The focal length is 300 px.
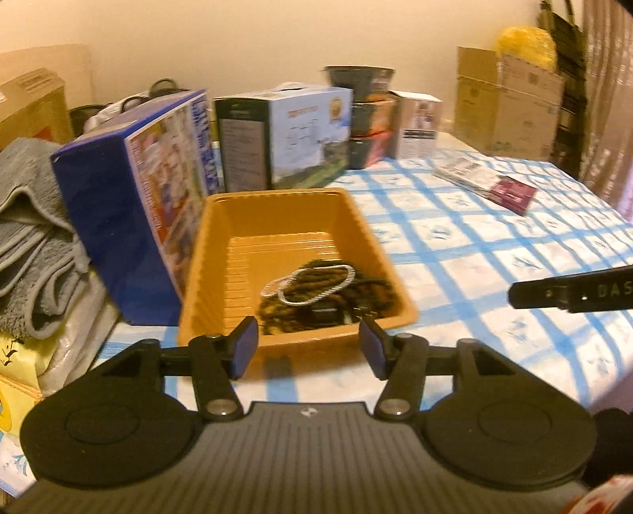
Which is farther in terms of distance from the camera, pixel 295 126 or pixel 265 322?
pixel 295 126

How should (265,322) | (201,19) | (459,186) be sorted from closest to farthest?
(265,322)
(459,186)
(201,19)

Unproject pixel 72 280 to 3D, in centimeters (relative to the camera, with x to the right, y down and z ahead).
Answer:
(-23.2, 3.0, 22.3)

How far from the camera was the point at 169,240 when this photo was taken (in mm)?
283

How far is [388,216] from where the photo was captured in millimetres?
512

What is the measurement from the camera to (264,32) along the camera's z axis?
3.252ft

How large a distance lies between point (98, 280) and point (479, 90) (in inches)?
48.30

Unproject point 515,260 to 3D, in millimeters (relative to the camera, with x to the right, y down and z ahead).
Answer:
(352, 17, 407)

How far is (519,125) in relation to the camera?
0.82 m

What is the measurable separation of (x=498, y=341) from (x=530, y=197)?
501 mm

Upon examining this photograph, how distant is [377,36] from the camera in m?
1.05

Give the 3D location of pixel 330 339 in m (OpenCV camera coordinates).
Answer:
(0.019, 0.073, 0.232)

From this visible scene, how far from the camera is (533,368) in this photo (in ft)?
0.80

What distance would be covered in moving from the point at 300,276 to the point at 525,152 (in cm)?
111.3

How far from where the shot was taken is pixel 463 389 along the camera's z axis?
60 millimetres

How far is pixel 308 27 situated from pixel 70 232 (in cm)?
123.9

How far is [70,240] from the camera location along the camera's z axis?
233 millimetres

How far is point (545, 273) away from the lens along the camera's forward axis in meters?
0.38

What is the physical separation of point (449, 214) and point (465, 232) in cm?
6.1

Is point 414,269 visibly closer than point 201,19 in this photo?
Yes

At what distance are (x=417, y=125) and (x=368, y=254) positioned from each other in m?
0.56

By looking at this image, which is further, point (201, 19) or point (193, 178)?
point (201, 19)

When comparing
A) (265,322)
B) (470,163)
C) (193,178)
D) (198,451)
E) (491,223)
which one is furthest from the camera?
(470,163)
